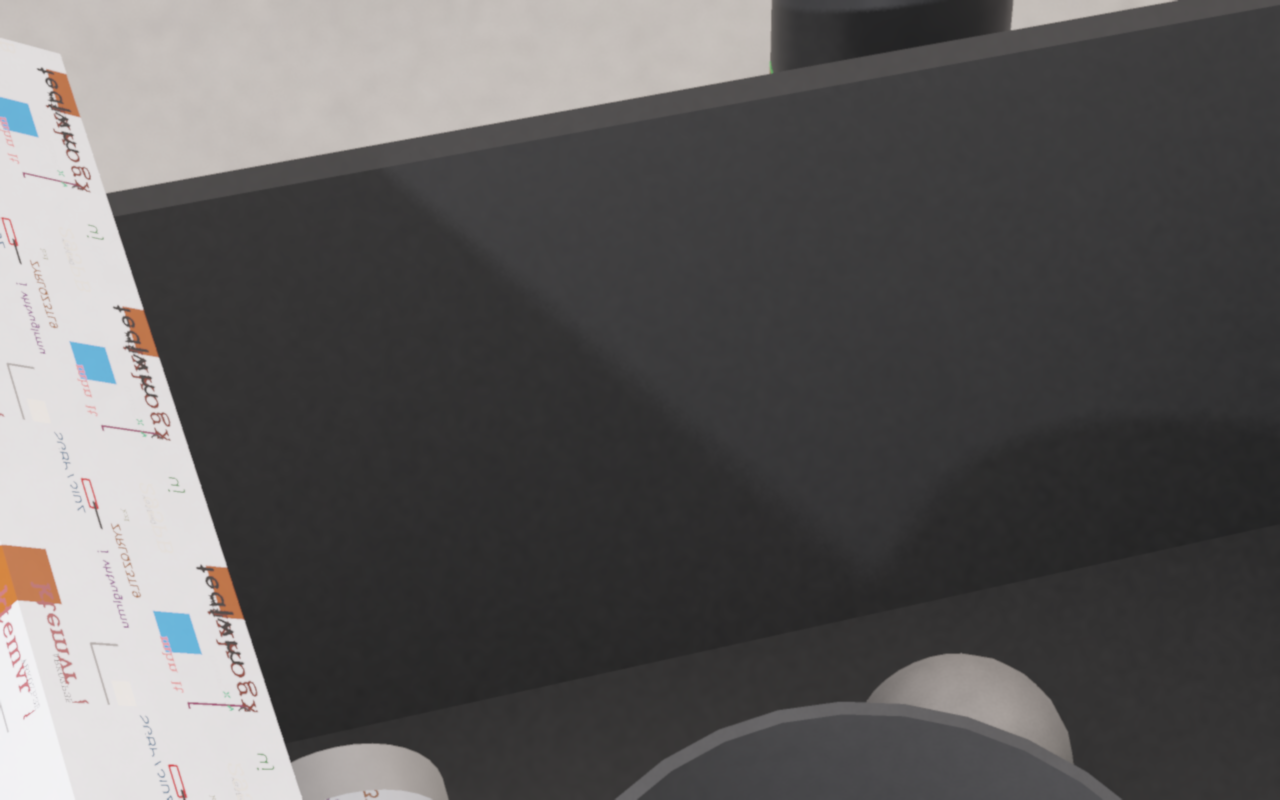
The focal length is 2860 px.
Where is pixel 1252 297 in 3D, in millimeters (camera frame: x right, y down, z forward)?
(191, -32, 890)

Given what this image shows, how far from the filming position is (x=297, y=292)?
78.2 centimetres

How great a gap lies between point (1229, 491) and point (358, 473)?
0.300 metres

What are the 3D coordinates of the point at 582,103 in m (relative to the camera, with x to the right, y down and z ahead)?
(-0.028, -0.145, 1.395)

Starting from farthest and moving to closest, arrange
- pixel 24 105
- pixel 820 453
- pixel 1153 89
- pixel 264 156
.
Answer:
pixel 264 156 > pixel 820 453 > pixel 1153 89 > pixel 24 105

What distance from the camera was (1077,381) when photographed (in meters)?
0.893

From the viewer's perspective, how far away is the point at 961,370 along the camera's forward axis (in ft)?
2.871

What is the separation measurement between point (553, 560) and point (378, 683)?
69 mm

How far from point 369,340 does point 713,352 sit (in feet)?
0.345

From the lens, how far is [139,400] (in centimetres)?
59.5

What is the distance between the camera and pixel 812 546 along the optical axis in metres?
0.908

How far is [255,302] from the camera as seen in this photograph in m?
0.781

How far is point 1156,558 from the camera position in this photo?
0.955 metres

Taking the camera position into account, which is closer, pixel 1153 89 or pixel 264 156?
pixel 1153 89

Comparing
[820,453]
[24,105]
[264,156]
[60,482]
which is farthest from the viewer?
[264,156]

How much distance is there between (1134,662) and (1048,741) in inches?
4.16

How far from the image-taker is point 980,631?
93.1cm

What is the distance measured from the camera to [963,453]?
0.900 m

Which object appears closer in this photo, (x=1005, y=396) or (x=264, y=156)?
(x=1005, y=396)

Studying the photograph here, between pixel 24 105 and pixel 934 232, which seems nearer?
pixel 24 105

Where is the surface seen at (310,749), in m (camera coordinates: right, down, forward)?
(-0.103, 0.110, 0.897)

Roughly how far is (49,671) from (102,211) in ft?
0.418

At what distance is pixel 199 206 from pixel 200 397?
66 millimetres
